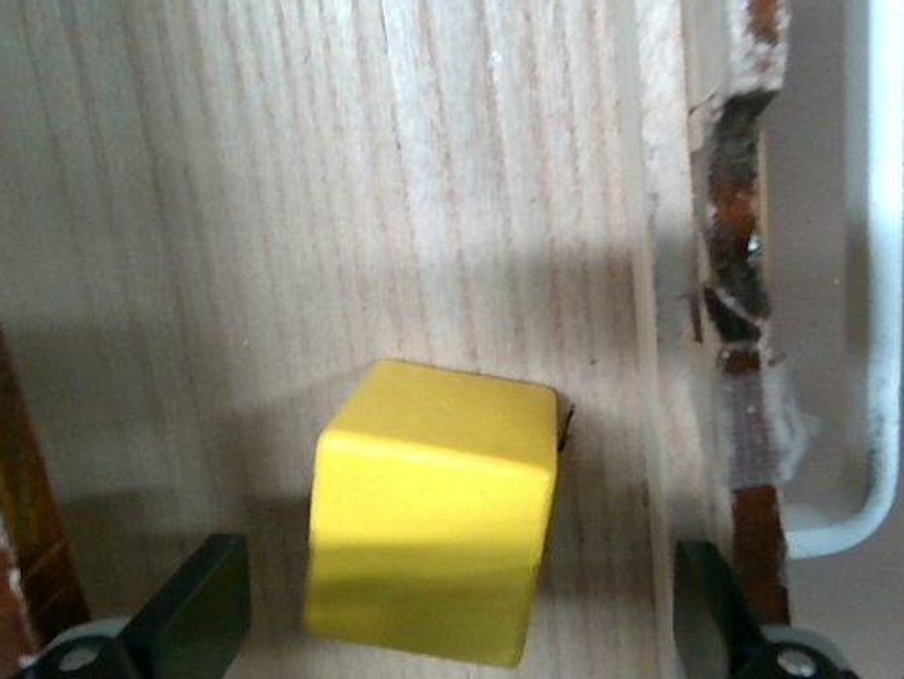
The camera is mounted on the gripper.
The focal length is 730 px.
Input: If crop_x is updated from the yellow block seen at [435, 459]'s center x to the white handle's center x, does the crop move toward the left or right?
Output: Right.
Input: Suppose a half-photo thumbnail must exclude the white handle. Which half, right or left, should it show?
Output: Left.
